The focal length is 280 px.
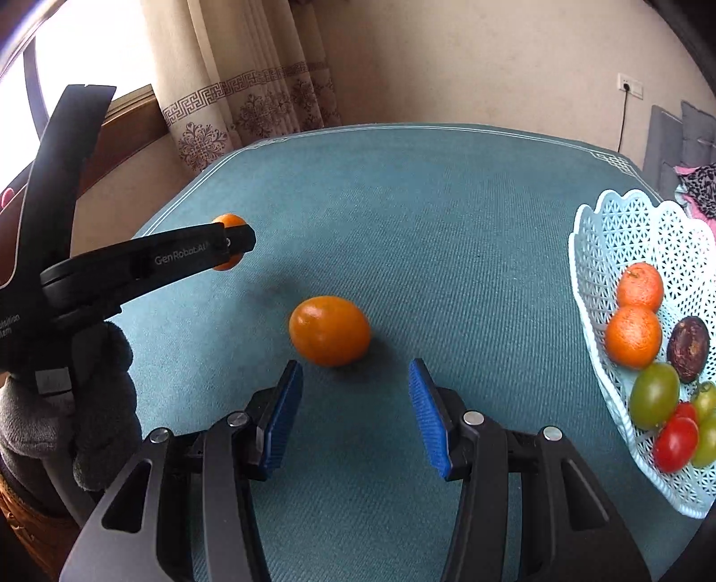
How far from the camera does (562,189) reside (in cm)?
21.9

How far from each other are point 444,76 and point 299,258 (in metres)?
1.293

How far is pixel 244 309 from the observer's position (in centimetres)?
19.1

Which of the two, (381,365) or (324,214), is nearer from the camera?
(381,365)

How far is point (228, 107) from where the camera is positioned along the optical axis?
1.856ft

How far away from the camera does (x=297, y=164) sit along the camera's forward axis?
0.347 metres

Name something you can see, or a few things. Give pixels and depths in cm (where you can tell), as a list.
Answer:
- white lattice basket [627, 215]
- curtain [251, 103]: 58.7 cm
- dark fruit [688, 347]

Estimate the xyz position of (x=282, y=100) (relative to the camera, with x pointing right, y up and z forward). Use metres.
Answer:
(-0.250, 0.674, 0.752)

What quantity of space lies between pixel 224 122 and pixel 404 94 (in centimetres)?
93.7

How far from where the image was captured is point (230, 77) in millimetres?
516

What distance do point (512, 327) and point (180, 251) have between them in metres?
0.171

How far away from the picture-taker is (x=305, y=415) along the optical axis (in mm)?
134

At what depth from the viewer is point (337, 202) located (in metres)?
0.259

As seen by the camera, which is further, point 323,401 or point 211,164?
point 211,164

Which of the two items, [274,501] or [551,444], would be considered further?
[274,501]

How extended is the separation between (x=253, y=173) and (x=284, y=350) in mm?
309

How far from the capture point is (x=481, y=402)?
12.0 cm

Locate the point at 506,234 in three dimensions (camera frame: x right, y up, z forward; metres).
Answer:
(0.120, 0.048, 0.190)
